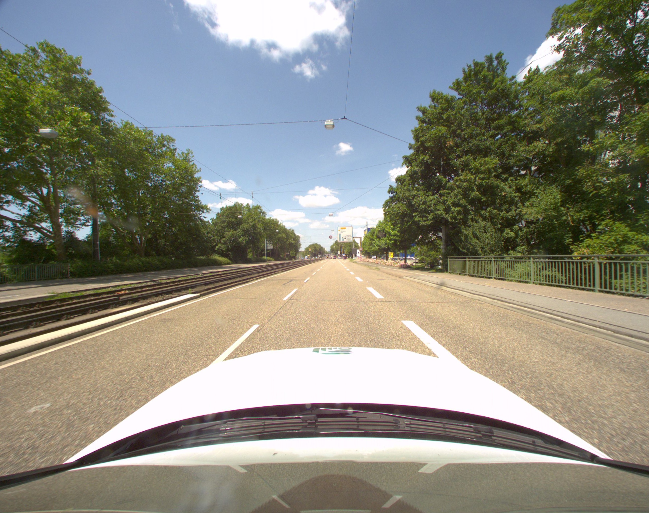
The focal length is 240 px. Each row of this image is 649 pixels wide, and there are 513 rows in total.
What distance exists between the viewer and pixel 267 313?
613 centimetres

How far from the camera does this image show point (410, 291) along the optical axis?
31.3 ft

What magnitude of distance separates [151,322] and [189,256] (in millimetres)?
38128

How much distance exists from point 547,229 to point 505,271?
6.34 metres

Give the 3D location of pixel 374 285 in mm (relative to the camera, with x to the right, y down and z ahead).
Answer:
(2220, 1441, 11810)

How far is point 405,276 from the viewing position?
15782 mm

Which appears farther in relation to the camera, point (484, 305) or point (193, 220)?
point (193, 220)

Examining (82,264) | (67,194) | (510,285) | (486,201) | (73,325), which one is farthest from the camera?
(67,194)

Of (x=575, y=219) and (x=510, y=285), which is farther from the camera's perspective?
(x=575, y=219)

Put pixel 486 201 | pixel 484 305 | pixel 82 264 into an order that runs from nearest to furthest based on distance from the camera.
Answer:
1. pixel 484 305
2. pixel 486 201
3. pixel 82 264

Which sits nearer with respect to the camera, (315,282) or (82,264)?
(315,282)

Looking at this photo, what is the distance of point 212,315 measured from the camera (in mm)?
5998

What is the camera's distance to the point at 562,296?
6917 millimetres

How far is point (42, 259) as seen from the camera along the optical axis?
20172 millimetres

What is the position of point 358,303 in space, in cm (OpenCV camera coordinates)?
(90, 144, 728)

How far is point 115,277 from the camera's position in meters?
20.0

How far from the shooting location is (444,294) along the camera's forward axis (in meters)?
8.69

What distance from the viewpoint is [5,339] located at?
15.1ft

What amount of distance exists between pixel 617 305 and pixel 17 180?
27.5 meters

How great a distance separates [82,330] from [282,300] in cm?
465

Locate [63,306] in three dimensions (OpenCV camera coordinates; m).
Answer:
(-8.24, 1.58, 7.53)

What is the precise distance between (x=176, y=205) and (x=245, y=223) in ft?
82.3

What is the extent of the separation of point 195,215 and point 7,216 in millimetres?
16899
